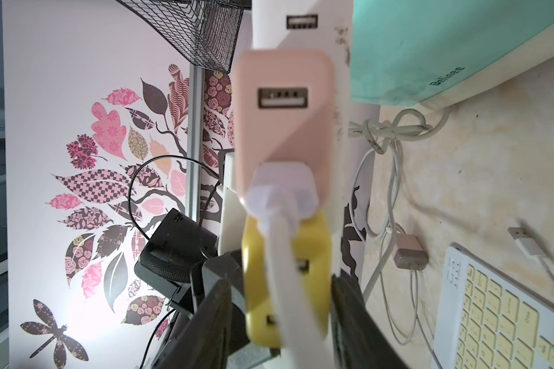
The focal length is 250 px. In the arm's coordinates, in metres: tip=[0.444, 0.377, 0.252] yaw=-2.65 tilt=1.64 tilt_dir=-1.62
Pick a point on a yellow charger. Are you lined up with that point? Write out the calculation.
Yellow charger: pixel (315, 264)
Going straight down, the gripper lands: right of the image
Offset right in the image: about 0.021 m (measured in the arm's xy plane; from this camera angle, the point appears left of the landing spot)
Offset up in the image: about -0.027 m
Image right, in the arm's axes = (cos(yaw), sin(yaw)) = (cos(-2.65), sin(-2.65)) = (-0.882, -0.472)
Image up, in the arm's axes = (-sin(yaw), cos(yaw)) = (0.472, -0.882)
Move = offset right * image right + offset up * image up = 0.021 * (-0.882, -0.472) + (-0.027) * (0.472, -0.882) = (-0.031, 0.014) m
Target = tip + move = (0.444, 0.377) + (-0.031, 0.014) = (0.413, 0.391) m
Distance to move = sqrt((-0.031)^2 + 0.014^2) = 0.034 m
Lined up (within 0.02 m)? 0.034 >= 0.02, so no
